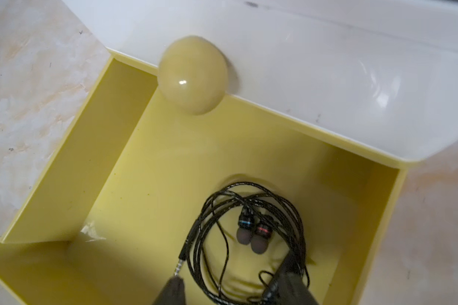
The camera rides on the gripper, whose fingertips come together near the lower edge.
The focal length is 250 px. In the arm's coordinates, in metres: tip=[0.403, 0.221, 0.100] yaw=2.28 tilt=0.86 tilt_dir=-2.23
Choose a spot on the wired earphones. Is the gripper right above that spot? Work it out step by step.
Wired earphones: at (252, 240)
Spot straight below the gripper: (258, 280)
Offset right in the image ≈ -0.003 m
Offset up in the image ≈ 0.025 m
Image right, in the arm's axes = (cos(yaw), sin(yaw)) = (cos(2.28), sin(2.28)) = (-0.651, 0.759)
Image up, in the arm's axes = (-sin(yaw), cos(yaw)) = (-0.759, -0.651)
Move = offset right × image right + offset up × image up = -0.003 × (-0.651, 0.759) + 0.025 × (-0.759, -0.651) = (-0.017, -0.019) m
Target = tip + move = (0.403, 0.221) + (-0.017, -0.019) = (0.386, 0.202) m
Length of the move = √((-0.017)² + (-0.019)²) = 0.025 m
Lined up (within 0.02 m)? 0.025 ≥ 0.02, so no
